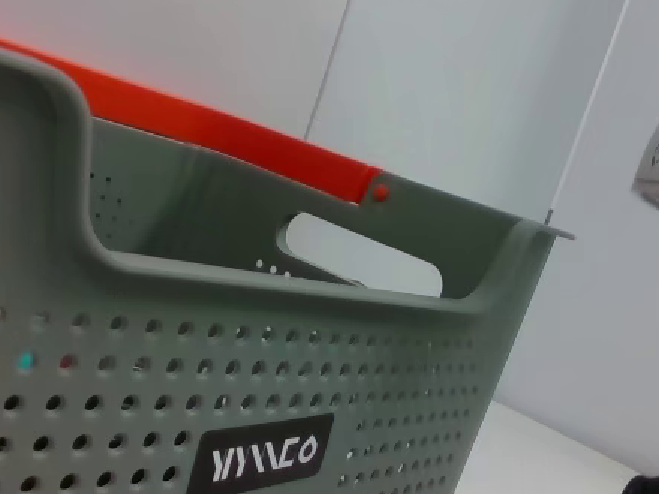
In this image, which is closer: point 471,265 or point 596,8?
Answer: Pretty sure it's point 471,265.
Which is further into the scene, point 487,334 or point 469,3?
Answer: Point 469,3.
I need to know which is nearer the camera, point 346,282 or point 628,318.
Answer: Point 346,282 is closer.
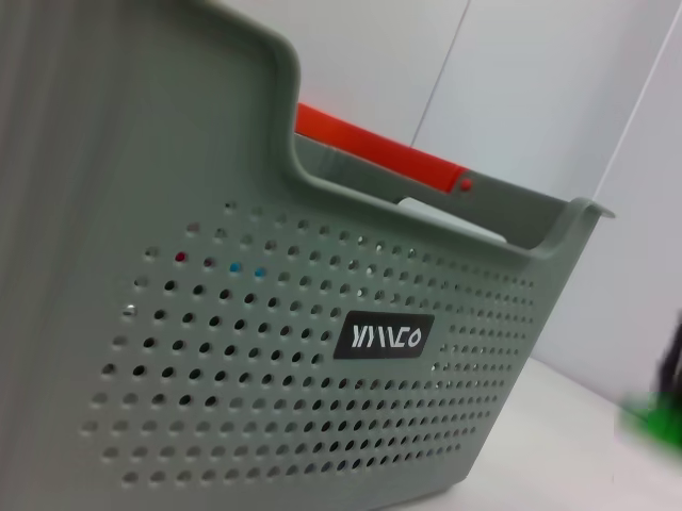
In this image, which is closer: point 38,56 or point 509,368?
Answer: Pretty sure it's point 38,56.
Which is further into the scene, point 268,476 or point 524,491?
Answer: Point 524,491.
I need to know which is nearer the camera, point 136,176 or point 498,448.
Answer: Point 136,176 is closer.
